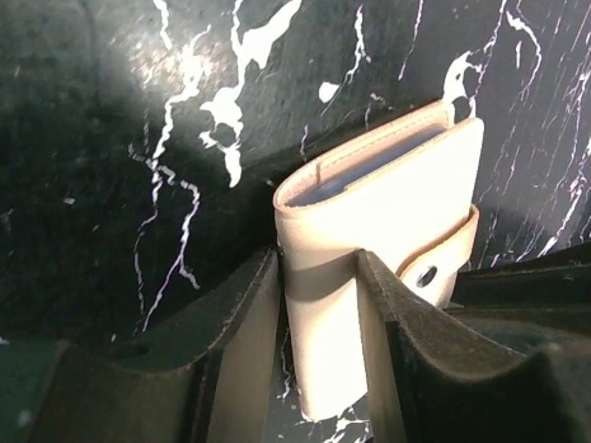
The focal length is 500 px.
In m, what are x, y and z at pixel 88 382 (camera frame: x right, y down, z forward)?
(-0.015, 0.012, 0.038)

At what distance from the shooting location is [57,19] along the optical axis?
8.9 cm

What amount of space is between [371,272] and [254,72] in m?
0.06

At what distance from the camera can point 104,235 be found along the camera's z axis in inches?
4.58

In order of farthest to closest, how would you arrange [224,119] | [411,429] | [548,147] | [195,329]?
[548,147] > [224,119] > [195,329] > [411,429]

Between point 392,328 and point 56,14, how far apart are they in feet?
0.27

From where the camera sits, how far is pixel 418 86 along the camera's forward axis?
0.15 meters

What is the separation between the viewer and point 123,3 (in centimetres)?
9.4

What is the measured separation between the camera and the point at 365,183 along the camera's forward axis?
0.455 feet

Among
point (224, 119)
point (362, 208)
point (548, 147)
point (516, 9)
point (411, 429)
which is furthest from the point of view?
point (548, 147)

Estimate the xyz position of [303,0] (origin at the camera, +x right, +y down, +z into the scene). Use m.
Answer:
(0.002, -0.053, 0.116)

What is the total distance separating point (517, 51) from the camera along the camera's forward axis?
0.580 feet

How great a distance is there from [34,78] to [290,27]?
5.7 cm

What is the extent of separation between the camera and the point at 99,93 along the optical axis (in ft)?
0.33

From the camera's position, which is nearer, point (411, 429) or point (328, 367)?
point (411, 429)

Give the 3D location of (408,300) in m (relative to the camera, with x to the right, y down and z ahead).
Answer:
(0.023, 0.016, 0.101)

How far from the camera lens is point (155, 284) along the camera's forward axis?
132 millimetres

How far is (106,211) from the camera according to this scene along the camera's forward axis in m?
0.11

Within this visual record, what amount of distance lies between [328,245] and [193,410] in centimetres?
9.1

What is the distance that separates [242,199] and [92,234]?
3.9 centimetres

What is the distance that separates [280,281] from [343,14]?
78mm

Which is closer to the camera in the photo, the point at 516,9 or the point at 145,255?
the point at 145,255

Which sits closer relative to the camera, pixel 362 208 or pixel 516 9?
pixel 362 208
